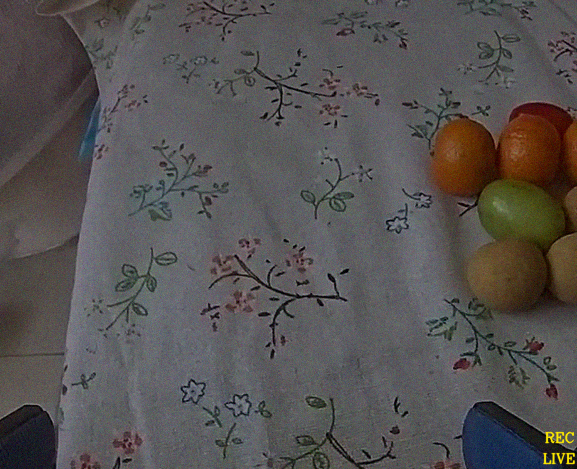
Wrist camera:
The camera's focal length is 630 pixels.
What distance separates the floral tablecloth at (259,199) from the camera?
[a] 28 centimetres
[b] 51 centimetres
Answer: [a] 28 centimetres
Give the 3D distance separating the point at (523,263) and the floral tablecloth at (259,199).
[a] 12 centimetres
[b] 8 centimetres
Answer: [a] 12 centimetres
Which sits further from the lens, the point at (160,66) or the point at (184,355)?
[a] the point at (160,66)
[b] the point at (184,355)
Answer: [a] the point at (160,66)
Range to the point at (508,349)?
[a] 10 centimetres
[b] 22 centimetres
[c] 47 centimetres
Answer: [b] 22 centimetres
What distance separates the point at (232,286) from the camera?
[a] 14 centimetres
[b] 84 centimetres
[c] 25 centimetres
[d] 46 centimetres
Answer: [c] 25 centimetres
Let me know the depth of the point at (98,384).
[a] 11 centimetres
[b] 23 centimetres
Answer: [b] 23 centimetres
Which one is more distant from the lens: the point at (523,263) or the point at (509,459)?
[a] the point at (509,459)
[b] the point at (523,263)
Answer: [b] the point at (523,263)
